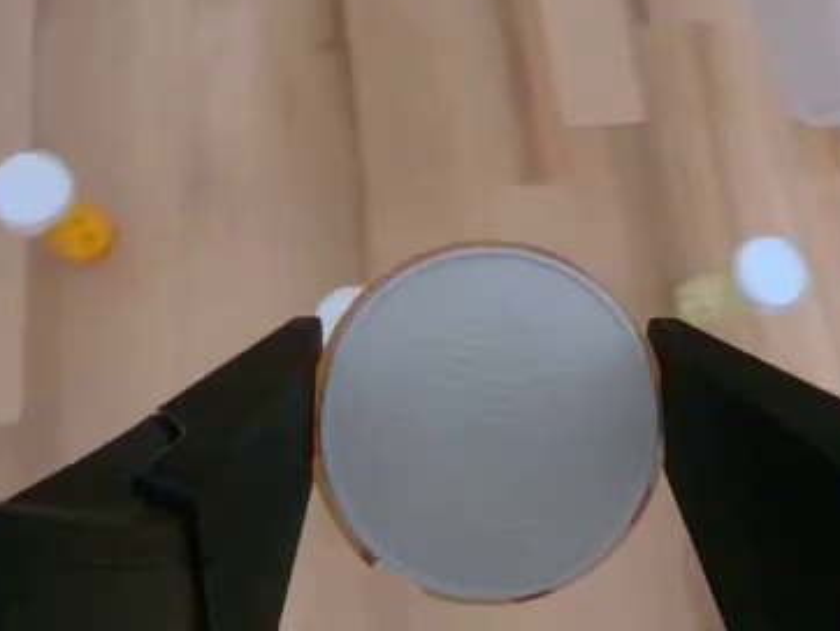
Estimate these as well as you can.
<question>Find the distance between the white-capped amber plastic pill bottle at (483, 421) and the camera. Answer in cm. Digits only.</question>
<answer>9.8</answer>
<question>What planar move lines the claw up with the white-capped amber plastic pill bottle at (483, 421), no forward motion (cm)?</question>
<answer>left: 0.3, down: 0.3</answer>
